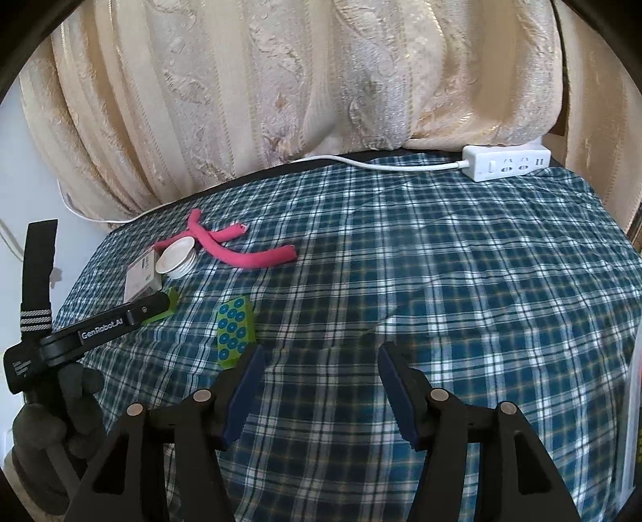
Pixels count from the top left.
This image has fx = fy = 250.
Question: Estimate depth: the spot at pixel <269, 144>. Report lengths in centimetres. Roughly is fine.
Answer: 38cm.

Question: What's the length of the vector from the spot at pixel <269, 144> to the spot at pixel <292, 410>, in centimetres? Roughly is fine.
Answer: Estimated: 40cm.

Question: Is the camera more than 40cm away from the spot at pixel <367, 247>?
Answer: Nope.

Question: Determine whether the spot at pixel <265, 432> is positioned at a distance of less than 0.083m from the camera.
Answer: Nope.

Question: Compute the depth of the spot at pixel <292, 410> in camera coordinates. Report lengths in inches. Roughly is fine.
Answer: The camera is 6in from the spot at pixel <292, 410>.

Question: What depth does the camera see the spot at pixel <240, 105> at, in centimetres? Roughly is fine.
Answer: The camera is 32cm from the spot at pixel <240, 105>.

